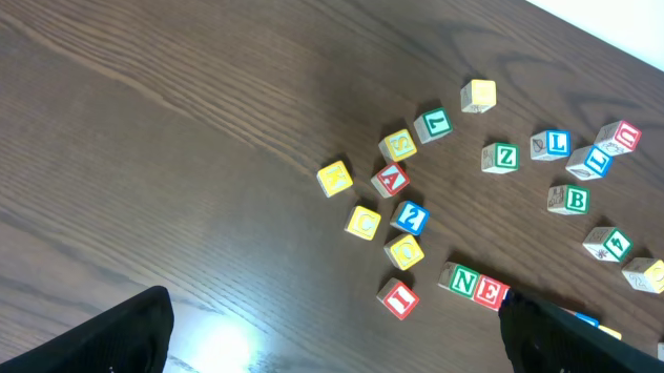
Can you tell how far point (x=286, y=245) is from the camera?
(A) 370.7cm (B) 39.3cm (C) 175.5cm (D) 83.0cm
B
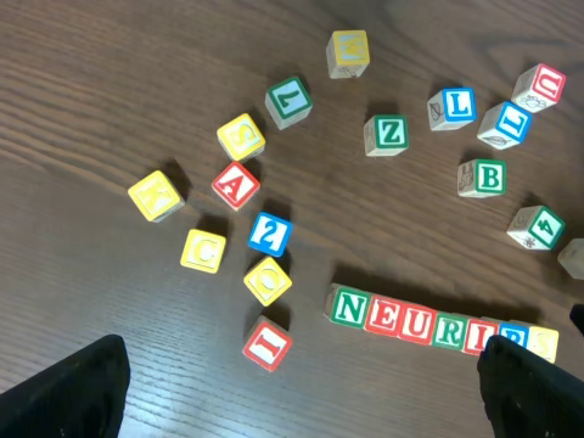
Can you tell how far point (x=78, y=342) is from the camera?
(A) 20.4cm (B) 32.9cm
B
